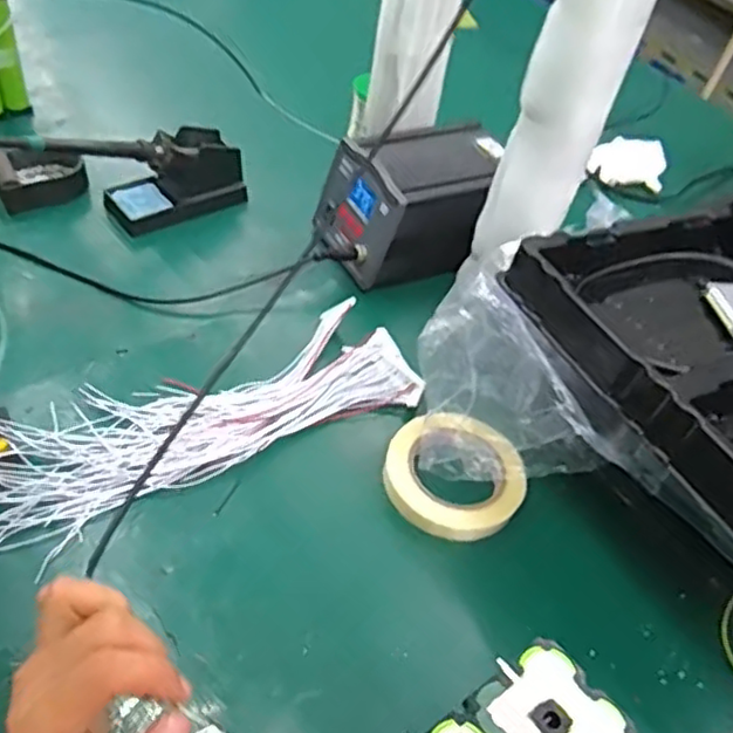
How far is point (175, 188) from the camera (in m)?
0.79
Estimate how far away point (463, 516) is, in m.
0.61
